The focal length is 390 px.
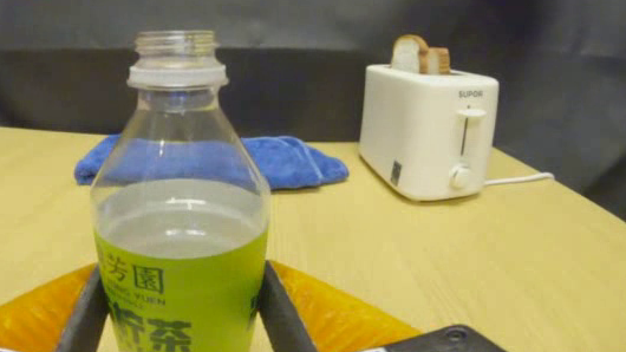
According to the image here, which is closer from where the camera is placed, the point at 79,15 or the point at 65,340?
the point at 65,340

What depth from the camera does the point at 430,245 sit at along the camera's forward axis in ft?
1.230

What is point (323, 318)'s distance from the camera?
0.114 metres

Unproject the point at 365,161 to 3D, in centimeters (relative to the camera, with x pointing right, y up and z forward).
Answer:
(8.6, 2.4, 61.4)

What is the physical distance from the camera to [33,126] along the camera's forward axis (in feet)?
2.074

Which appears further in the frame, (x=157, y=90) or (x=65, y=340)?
(x=157, y=90)

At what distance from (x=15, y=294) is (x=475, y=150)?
0.486m

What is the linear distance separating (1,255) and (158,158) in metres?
0.279

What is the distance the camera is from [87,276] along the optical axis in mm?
118

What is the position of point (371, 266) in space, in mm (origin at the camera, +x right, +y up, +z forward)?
(58, -94, 339)

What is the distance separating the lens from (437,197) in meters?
0.457

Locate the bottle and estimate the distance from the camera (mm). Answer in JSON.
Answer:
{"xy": [181, 262], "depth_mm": 104}

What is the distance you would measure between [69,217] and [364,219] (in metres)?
0.323

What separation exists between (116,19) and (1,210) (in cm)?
44.6

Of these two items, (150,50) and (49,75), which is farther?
(49,75)

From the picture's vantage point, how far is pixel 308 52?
589 millimetres

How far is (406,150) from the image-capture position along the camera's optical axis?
0.454 meters

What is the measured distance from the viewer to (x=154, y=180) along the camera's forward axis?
0.104m
